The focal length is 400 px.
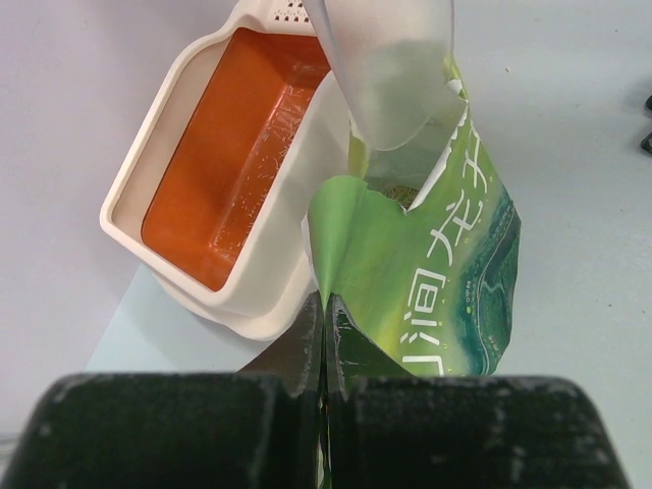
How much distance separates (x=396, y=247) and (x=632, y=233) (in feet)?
0.92

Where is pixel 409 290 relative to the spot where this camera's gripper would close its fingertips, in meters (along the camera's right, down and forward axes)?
(0.042, 0.004, 0.053)

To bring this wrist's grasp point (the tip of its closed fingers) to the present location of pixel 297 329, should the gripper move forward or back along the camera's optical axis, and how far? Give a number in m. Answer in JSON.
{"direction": "back", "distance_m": 0.043}

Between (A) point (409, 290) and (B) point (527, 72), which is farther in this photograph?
(B) point (527, 72)

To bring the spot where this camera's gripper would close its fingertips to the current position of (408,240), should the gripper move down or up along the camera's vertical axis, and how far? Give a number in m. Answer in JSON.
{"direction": "up", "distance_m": 0.021}

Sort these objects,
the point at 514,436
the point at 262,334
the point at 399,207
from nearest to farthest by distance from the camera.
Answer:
the point at 514,436
the point at 399,207
the point at 262,334

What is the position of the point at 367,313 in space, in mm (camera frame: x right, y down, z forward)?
(17, 29, 178)

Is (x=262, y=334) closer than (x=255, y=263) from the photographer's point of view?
No

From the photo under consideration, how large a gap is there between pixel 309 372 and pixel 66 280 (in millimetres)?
638

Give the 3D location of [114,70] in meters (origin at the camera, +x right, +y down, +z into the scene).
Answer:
(-0.282, -0.232, 0.518)

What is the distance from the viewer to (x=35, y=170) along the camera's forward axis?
0.50 m

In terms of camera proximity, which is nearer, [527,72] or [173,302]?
[527,72]

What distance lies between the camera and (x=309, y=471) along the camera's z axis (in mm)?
64

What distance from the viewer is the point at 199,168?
540mm

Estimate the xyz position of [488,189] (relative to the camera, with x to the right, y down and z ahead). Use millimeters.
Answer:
(96, -35, 240)

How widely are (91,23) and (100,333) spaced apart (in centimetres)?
46.6

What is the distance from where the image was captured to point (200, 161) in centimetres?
53.7

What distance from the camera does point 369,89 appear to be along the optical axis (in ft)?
0.60

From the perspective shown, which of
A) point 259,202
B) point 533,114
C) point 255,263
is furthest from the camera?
point 259,202

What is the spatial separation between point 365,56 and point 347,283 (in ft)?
0.31

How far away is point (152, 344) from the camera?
23.75 inches

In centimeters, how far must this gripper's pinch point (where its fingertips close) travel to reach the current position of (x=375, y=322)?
4.4

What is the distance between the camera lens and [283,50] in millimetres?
537

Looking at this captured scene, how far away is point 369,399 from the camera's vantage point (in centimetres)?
3.4

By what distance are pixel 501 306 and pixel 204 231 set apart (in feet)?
1.38

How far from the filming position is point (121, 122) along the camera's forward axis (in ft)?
1.81

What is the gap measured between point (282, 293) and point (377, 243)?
21.3cm
